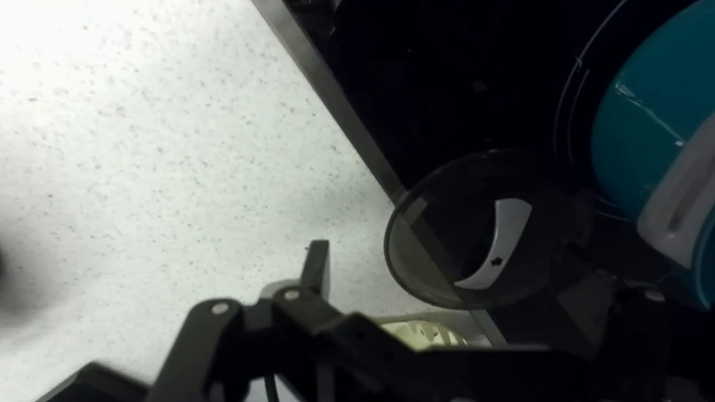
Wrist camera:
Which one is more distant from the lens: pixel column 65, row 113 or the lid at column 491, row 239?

The lid at column 491, row 239.

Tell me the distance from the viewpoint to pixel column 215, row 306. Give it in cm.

10.7 cm or so.

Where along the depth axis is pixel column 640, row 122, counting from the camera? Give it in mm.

Somewhere near 156 mm.

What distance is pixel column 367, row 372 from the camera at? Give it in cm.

Roughly 8.1 cm.

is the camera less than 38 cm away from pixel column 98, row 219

yes

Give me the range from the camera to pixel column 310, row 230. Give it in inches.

About 8.9 in from the camera.

